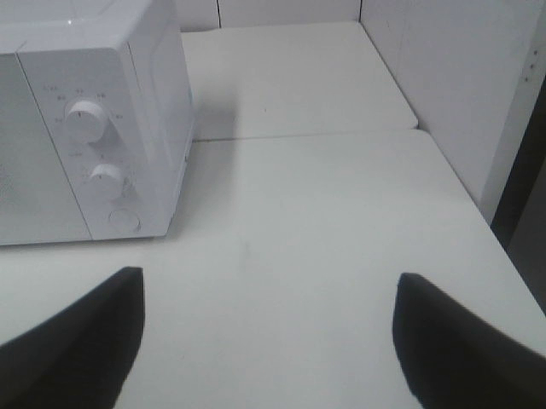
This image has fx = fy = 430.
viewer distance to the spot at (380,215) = 53.9 cm
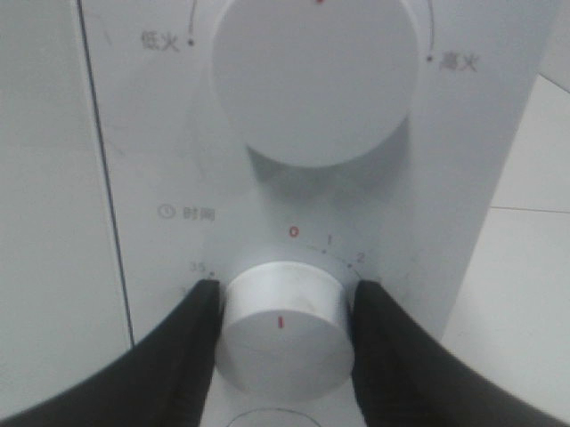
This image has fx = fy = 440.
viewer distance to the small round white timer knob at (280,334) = 10.8 cm
